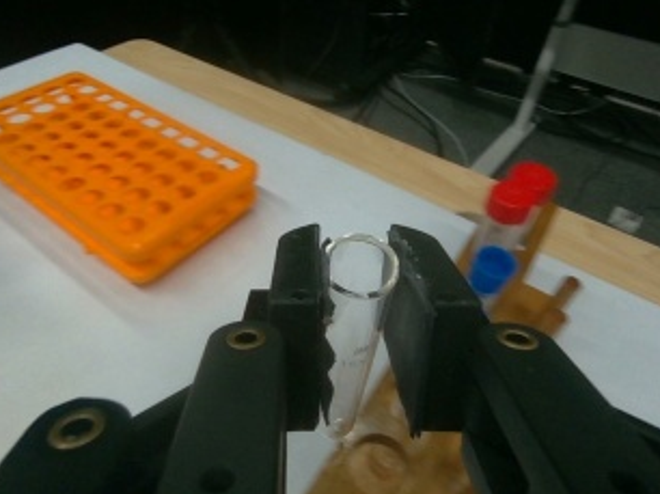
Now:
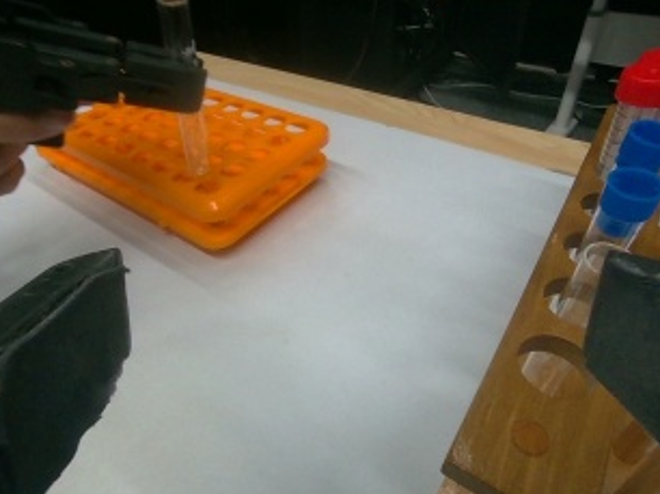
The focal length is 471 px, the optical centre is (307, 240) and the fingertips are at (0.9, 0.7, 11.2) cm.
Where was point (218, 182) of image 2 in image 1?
[145, 219]
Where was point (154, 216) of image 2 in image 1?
[81, 241]
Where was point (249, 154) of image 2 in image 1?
[179, 188]
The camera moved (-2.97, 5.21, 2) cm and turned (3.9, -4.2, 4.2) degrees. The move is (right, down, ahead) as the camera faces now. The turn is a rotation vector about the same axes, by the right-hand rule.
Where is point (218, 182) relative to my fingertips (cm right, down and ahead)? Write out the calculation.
Same point in image 1: (145, 219)
Lens distortion: small
Without the rotation = (145, 219) rotated by (-3.9, 4.2, -4.2) degrees = (183, 262)
Disparity in y = 262 - 182 = 80 px
Pixels from centre = 262 - 240 = 22 px
Depth = (focal length * move down - pixels from centre * move ahead) / disparity = (471 * 5.21 - 22 * 2) / 80 = (2453.91 - 44) / 80 = 2409.91 / 80 = 30.1 cm
Right of the camera = (x - centre x) * depth / focal length = (218 - 307) * 30.1 / 471 = -5.7 cm
Down from the camera = (y - centre y) * depth / focal length = (182 - 240) * 30.1 / 471 = -3.7 cm
Offset = (right, down, depth) - fingertips = (-5.7, -3.7, 30.1) - (0.9, 0.7, 11.2) = (-6.6, -4.4, 18.9) cm
Is that point where the fingertips would close? no
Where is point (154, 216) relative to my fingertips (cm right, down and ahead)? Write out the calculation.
Same point in image 1: (81, 241)
Lens distortion: small
Without the rotation = (81, 241) rotated by (-3.9, 4.2, -4.2) degrees = (123, 287)
Disparity in y = 287 - 216 = 71 px
Pixels from centre = 287 - 240 = 47 px
Depth = (focal length * move down - pixels from centre * move ahead) / disparity = (471 * 5.21 - 47 * 2) / 71 = (2453.91 - 94) / 71 = 2359.91 / 71 = 33.2 cm
Right of the camera = (x - centre x) * depth / focal length = (154 - 307) * 33.2 / 471 = -10.8 cm
Down from the camera = (y - centre y) * depth / focal length = (216 - 240) * 33.2 / 471 = -1.7 cm
Offset = (right, down, depth) - fingertips = (-10.8, -1.7, 33.2) - (0.9, 0.7, 11.2) = (-11.7, -2.4, 22.0) cm
Is that point where the fingertips would close? no
